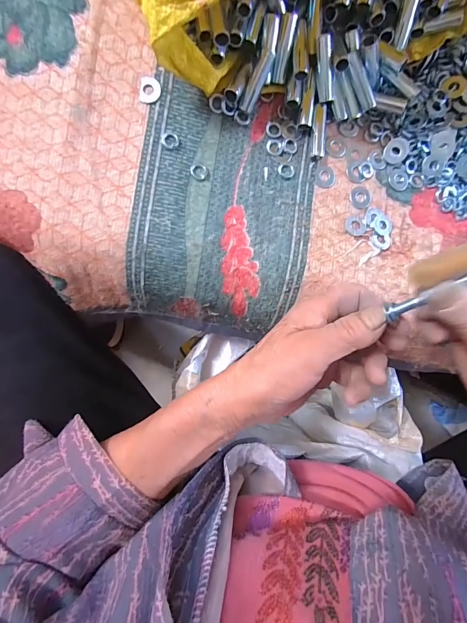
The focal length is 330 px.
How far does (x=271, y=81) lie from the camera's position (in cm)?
26.5

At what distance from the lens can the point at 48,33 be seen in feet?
0.796

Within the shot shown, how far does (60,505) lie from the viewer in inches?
8.61

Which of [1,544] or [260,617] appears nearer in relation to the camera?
[260,617]

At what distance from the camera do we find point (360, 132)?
0.944 feet

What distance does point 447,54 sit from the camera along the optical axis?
279mm

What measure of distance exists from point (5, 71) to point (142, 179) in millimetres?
124

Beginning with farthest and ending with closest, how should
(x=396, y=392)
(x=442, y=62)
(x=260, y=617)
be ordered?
(x=396, y=392) > (x=442, y=62) > (x=260, y=617)

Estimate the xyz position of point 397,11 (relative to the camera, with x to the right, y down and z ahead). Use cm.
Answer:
(12.6, -23.0, 25.7)

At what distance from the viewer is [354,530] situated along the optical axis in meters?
0.249

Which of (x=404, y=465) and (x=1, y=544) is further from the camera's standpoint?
(x=404, y=465)

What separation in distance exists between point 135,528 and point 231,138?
302 mm

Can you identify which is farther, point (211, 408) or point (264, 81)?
point (264, 81)

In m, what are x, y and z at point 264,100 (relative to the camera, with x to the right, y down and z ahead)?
(0.025, -0.173, 0.275)

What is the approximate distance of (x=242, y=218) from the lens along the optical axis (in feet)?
0.879

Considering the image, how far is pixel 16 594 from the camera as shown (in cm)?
19.3

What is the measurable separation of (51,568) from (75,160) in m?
0.274

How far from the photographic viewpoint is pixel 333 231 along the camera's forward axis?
280 mm

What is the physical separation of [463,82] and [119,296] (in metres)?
0.342

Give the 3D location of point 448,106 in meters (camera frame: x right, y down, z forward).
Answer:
(0.181, -0.172, 0.281)

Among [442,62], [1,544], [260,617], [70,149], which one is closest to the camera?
[260,617]

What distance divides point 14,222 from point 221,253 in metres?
0.152
